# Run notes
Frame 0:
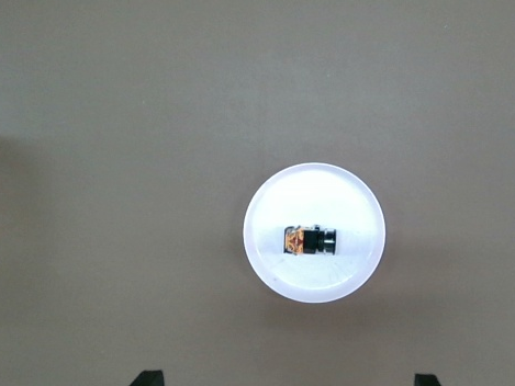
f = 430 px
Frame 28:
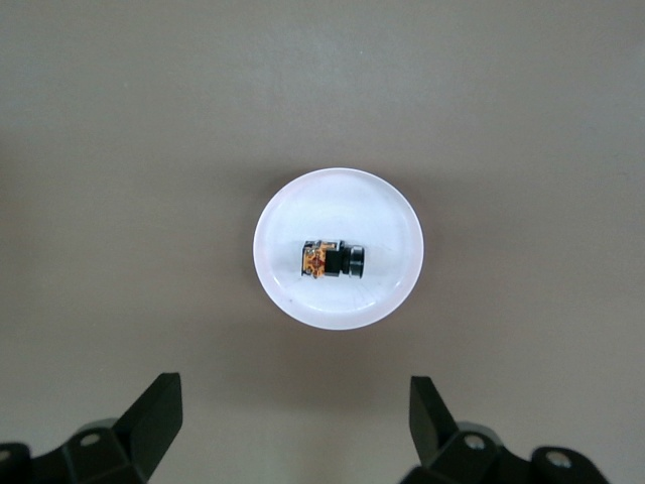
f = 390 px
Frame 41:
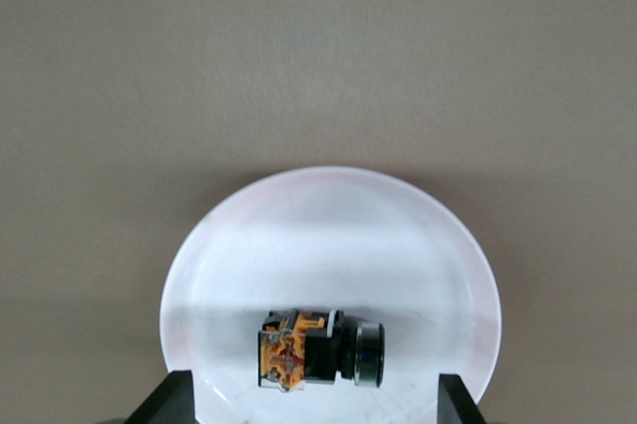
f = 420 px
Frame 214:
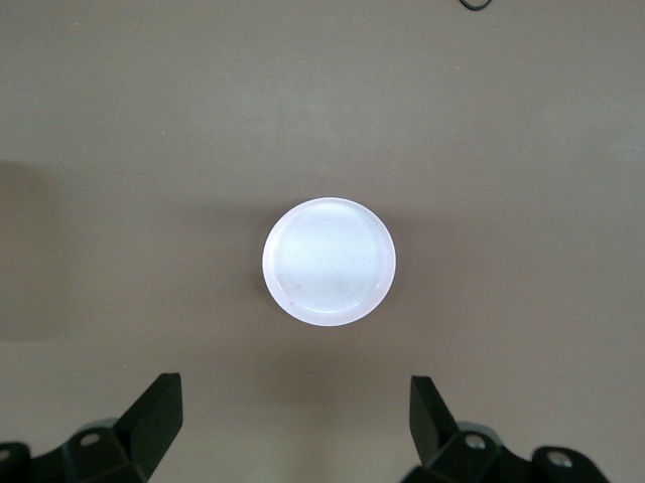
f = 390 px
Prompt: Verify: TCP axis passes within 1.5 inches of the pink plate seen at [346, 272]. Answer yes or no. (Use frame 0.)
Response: no

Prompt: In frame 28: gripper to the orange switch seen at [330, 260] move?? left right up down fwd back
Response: right by 0.7 inches / up by 0.5 inches / forward by 9.9 inches

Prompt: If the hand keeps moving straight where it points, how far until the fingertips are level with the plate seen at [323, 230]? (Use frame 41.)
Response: 2.8 inches

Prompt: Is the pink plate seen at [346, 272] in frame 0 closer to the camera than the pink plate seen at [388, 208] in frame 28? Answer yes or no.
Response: no

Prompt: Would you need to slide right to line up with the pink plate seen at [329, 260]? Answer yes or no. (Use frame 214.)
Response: yes

